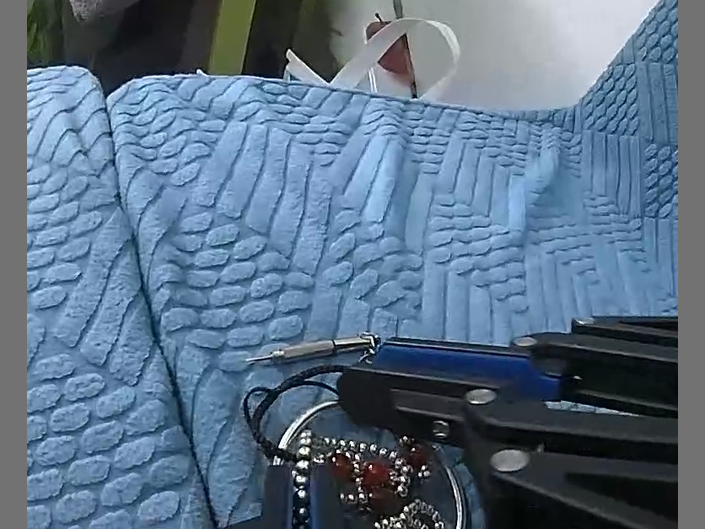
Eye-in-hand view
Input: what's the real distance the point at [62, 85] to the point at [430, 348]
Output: 21.7 cm
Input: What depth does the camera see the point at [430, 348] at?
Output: 15.1 cm
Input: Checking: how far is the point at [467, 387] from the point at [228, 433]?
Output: 7.0 cm
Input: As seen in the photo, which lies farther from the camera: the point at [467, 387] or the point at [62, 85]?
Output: the point at [62, 85]
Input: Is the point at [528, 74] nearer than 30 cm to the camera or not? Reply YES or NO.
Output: NO
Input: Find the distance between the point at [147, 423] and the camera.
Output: 13.6 cm
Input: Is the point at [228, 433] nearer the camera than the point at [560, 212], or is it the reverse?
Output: the point at [228, 433]
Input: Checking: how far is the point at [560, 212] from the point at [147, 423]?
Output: 27.5 cm
